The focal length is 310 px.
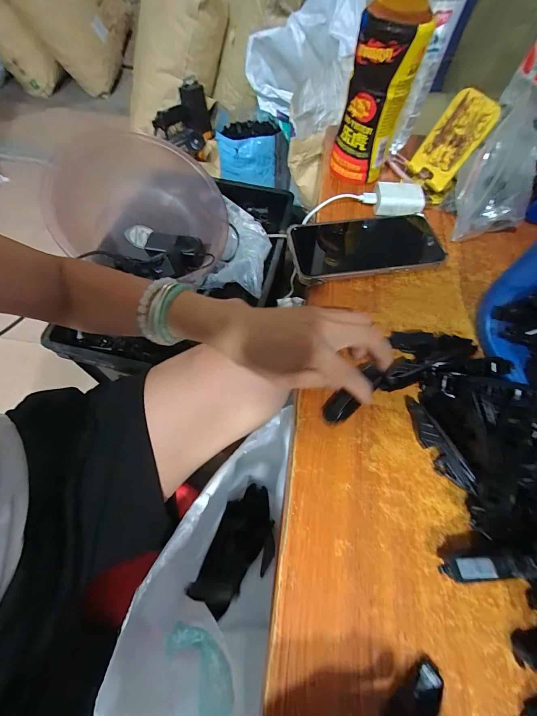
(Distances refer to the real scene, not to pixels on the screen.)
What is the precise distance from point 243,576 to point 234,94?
1.441m

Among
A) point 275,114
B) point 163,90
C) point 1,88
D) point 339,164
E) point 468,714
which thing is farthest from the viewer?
point 1,88

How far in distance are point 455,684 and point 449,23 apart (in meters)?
0.571

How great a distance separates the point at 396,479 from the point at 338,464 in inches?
1.85

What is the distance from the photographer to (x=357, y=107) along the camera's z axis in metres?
0.341

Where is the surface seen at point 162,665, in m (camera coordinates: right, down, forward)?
(-0.109, 0.315, 0.316)

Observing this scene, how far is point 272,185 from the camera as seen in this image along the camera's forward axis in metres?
0.879

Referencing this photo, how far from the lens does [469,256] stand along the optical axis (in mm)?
357

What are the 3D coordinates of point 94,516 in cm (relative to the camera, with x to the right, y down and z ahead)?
(-18.6, 17.0, 32.9)

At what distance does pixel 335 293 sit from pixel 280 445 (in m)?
0.336

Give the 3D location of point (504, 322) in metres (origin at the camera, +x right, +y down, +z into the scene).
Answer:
(0.219, -0.032, 0.286)

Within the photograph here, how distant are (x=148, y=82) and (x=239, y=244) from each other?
80.3 centimetres

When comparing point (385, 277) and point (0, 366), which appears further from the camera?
point (0, 366)

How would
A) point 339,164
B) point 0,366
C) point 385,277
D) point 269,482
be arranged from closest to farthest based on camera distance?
point 385,277, point 339,164, point 269,482, point 0,366

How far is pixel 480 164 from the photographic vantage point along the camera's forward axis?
0.325m

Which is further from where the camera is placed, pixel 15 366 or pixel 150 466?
pixel 15 366

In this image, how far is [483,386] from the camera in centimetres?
23.7

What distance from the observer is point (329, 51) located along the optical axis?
70.4cm

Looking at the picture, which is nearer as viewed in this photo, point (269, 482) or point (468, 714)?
point (468, 714)

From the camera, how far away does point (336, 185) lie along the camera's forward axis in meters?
0.428

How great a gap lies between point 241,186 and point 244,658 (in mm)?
1043

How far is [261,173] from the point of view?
0.852 m

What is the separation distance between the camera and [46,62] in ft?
5.137
